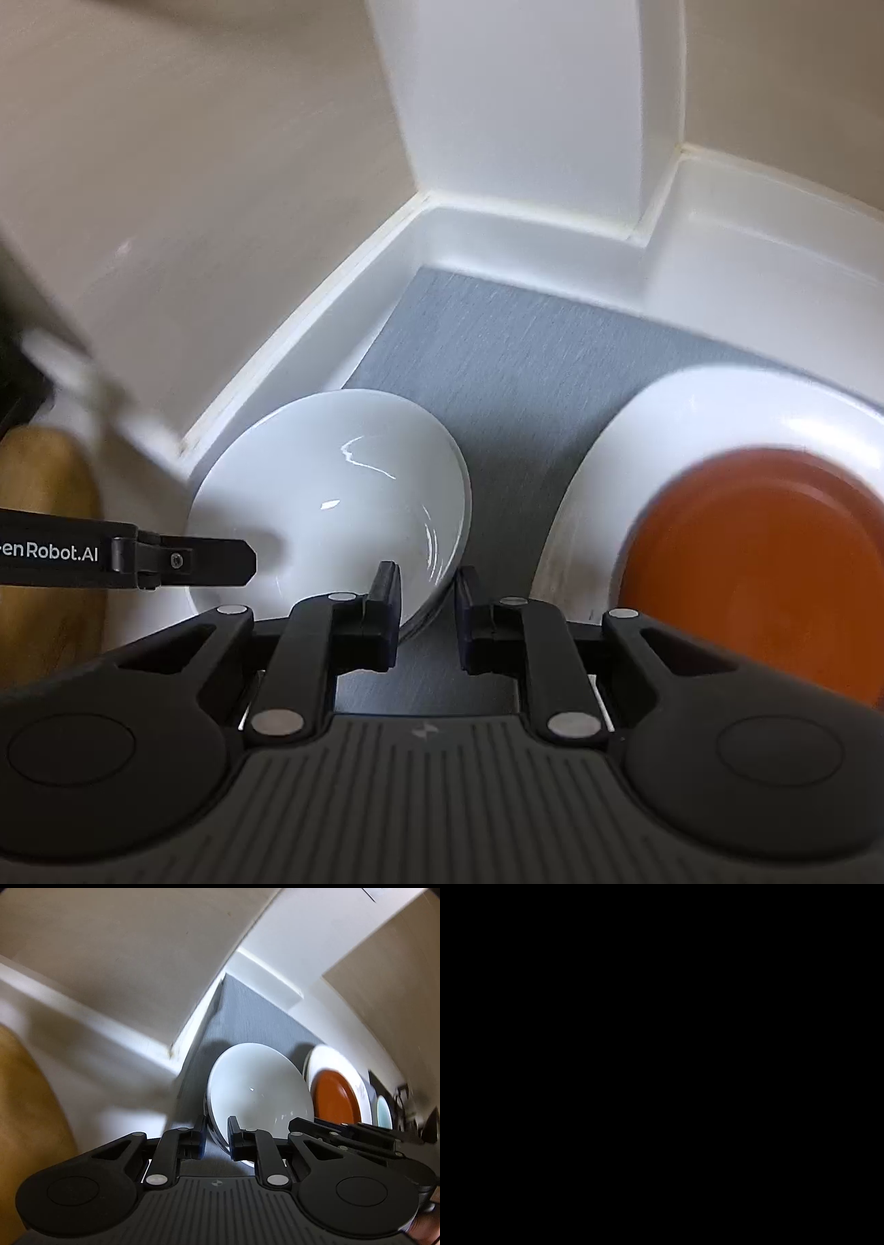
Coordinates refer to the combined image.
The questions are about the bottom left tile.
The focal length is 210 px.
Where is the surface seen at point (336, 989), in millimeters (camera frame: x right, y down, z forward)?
(290, -203, 416)

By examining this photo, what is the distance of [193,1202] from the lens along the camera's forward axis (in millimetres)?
49

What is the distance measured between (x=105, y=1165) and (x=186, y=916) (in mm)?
101

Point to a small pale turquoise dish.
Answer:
[384,1112]

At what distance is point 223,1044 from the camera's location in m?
0.24

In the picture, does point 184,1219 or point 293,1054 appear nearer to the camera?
point 184,1219

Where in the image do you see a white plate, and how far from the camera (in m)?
(334,1060), 0.322 m

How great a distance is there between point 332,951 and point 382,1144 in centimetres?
26.3

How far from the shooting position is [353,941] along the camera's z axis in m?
0.20

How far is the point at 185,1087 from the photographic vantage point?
0.21m

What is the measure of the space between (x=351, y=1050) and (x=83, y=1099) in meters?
0.56

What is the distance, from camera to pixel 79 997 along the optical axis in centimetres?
12.3

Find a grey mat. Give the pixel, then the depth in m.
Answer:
(242, 1017), 0.273 m

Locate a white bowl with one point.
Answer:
[260, 1091]

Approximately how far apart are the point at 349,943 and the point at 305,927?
0.231 ft

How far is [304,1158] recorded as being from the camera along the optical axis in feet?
0.24

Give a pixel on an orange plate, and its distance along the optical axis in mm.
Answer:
[334,1097], 311 mm

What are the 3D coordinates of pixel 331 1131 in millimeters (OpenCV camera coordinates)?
(99, 52, 155)

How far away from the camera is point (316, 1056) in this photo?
0.29m

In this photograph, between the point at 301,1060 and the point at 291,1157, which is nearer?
the point at 291,1157

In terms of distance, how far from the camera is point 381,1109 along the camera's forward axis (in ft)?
1.23

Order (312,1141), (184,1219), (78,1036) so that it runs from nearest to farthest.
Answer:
(184,1219) < (312,1141) < (78,1036)
